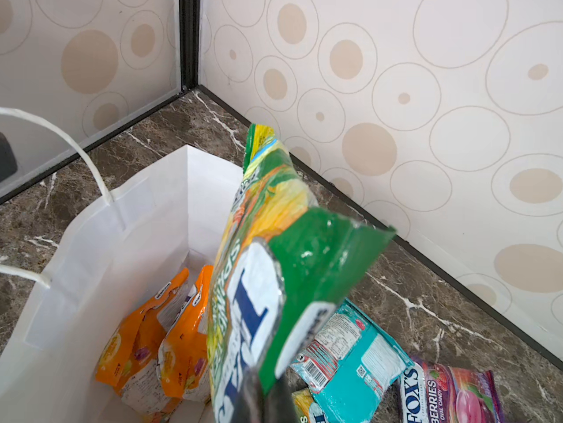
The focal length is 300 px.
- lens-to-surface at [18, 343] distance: 6 inches
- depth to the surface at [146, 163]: 21 inches
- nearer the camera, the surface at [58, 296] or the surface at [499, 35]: the surface at [58, 296]
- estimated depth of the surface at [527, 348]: 22 inches
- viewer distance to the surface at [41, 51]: 17 inches
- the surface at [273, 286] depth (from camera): 3 inches
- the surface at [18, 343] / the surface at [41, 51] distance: 18 inches
